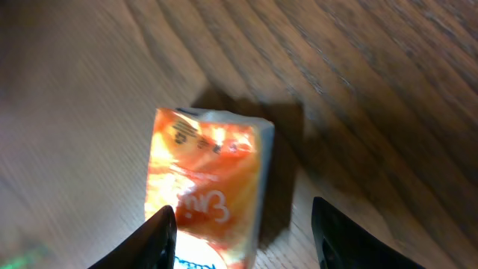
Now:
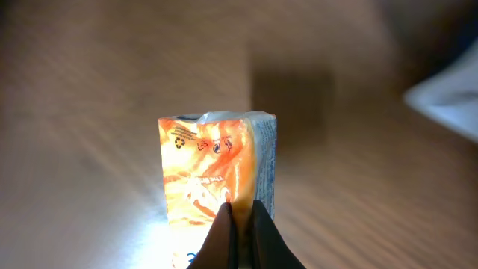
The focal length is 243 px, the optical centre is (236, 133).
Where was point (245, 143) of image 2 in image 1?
moved
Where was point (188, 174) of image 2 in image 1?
moved
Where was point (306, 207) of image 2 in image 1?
out of view
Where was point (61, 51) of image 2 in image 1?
out of view
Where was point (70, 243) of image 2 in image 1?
[119, 171]
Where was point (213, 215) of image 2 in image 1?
moved
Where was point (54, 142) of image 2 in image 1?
[113, 24]
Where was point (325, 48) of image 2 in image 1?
out of view
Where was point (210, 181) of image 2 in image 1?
moved
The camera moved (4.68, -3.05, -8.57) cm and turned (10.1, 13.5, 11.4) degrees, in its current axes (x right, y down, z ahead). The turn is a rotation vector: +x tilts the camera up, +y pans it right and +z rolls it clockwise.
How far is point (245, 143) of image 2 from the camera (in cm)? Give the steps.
Same point in image 1: it moved, so can't triangulate
Depth: about 8.3 cm
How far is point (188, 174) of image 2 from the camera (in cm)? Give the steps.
Same point in image 1: it moved, so can't triangulate
Depth: about 10.2 cm
